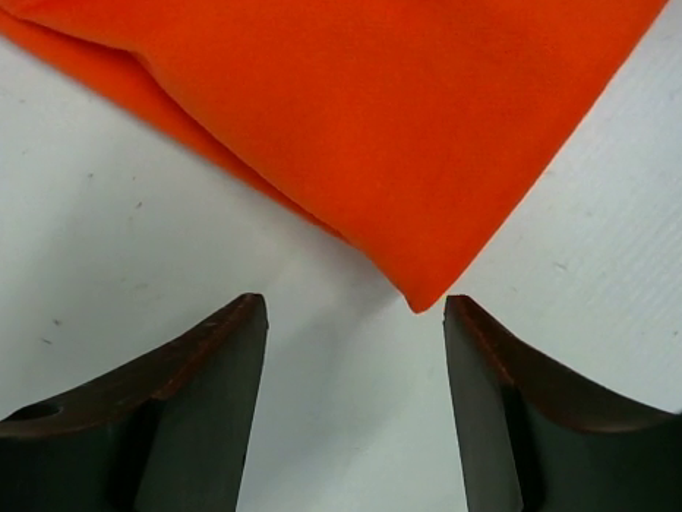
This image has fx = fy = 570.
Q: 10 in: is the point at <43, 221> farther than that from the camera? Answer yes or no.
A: no
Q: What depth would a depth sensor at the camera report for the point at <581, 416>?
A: approximately 2.7 in
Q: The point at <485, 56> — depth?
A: approximately 7.0 in
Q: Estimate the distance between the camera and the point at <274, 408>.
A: approximately 8.5 in
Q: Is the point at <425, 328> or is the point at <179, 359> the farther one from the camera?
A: the point at <425, 328>
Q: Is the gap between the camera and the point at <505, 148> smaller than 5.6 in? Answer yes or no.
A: no
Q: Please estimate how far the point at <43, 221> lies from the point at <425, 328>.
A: approximately 5.4 in
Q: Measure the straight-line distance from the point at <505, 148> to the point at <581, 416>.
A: approximately 5.2 in
